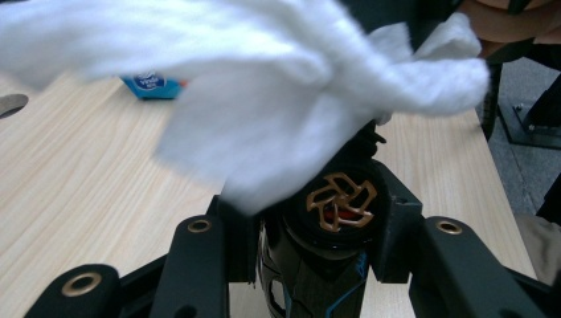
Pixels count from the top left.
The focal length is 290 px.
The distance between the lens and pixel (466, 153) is 10.1 inches.
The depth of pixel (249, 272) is 2.9 inches.
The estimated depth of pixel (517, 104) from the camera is 51.1 inches.
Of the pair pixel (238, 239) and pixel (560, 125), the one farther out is pixel (560, 125).
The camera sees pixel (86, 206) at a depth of 9.3 inches.
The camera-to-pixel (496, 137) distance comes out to 46.8 inches.
